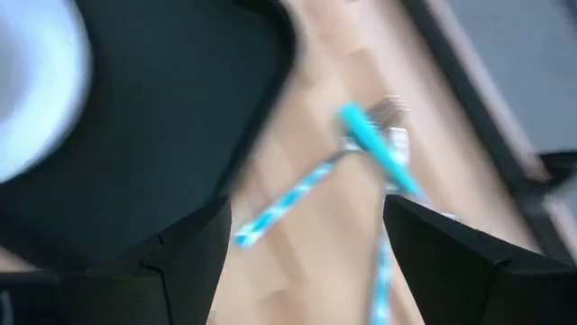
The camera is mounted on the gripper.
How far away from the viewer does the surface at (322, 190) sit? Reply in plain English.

It's 11.9 inches away.

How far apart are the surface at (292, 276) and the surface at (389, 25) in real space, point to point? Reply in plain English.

It's about 11.3 inches.

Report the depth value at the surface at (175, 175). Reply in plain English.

Its depth is about 12.2 inches.

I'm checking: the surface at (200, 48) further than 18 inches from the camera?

nope

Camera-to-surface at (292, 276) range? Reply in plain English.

Its depth is about 11.5 inches.

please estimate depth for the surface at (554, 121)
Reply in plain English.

Around 12.2 inches.

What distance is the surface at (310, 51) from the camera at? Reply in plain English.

I'd estimate 12.6 inches.

